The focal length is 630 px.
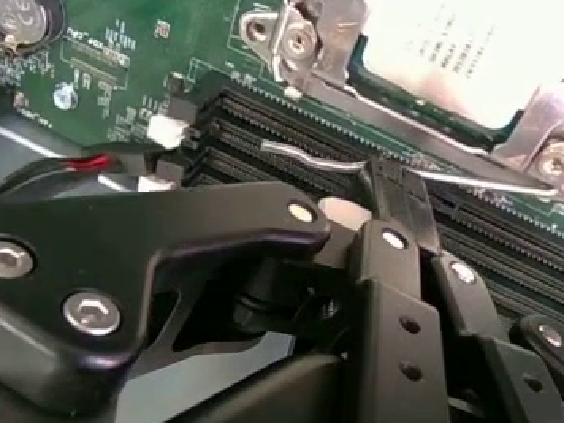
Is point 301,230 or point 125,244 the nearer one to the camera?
point 125,244

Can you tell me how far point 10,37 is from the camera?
0.609ft

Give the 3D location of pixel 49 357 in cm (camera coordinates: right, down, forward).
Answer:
(-2.5, 1.6, 6.8)

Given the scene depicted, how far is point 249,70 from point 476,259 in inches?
3.23

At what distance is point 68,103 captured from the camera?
197 mm

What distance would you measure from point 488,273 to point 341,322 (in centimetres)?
9.0

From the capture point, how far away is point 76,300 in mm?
75

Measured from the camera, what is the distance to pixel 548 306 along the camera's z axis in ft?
0.576

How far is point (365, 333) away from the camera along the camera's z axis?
88 mm

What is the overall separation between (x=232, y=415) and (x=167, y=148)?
0.374 ft

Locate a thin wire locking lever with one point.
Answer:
(301,156)

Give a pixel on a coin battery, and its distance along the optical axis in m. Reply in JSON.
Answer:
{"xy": [19, 8], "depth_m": 0.179}

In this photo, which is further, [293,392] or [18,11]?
[18,11]

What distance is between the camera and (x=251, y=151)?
0.594ft

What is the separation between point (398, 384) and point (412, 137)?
0.094 meters

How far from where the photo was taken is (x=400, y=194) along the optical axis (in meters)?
0.147

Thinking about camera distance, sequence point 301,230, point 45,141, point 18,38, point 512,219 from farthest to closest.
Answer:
1. point 45,141
2. point 18,38
3. point 512,219
4. point 301,230

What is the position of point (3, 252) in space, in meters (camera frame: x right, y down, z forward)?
(-0.033, 0.005, 0.077)

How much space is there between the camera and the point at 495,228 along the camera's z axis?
0.168 m
